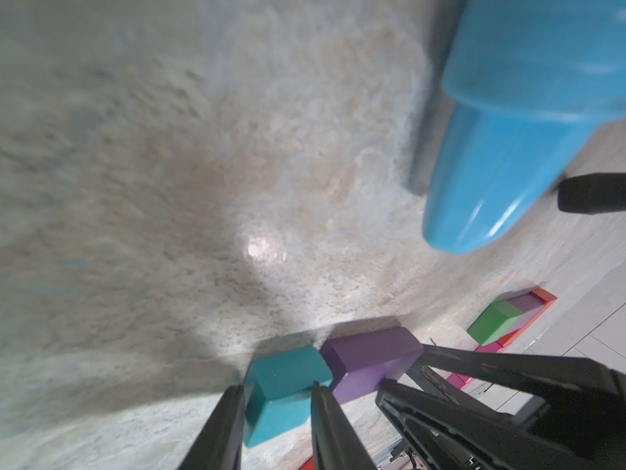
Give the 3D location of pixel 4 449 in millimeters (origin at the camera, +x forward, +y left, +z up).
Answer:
(52, 75, -49)

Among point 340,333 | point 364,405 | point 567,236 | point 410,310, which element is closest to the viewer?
point 340,333

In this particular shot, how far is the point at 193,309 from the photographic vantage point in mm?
62

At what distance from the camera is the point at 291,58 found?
0.151ft

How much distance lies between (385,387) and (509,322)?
0.503 ft

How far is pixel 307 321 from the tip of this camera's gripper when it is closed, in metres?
0.027

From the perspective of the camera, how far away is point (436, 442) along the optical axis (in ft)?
0.446

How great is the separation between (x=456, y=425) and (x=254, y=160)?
0.412ft

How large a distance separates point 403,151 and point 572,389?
119 millimetres

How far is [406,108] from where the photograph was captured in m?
0.067

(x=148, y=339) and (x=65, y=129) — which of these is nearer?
(x=65, y=129)

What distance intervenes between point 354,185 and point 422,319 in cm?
12.0

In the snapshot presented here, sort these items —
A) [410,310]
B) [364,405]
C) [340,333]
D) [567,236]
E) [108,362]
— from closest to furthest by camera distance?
[108,362] → [340,333] → [410,310] → [364,405] → [567,236]

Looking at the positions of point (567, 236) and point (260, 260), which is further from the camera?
point (567, 236)

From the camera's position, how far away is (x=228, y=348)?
79 millimetres

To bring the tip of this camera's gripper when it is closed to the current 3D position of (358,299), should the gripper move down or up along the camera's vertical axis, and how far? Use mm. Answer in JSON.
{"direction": "up", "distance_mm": 30}

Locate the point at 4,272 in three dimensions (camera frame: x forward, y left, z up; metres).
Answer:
(0.037, 0.051, -0.006)

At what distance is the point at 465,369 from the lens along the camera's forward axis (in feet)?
0.453

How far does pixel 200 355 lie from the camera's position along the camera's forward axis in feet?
0.241

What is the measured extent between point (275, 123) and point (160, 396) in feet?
0.263

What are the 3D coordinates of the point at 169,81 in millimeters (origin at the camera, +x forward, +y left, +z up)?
(38, 22, 21)

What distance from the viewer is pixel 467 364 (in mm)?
137

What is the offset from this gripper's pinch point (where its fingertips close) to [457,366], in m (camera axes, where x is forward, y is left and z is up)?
(0.048, -0.084, -0.008)

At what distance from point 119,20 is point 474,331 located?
0.271 m

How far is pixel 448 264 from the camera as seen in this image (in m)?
0.135

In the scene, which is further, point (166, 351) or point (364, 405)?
point (364, 405)

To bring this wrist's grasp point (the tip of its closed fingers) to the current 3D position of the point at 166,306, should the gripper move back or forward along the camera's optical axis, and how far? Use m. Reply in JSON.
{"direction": "back", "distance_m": 0.034}
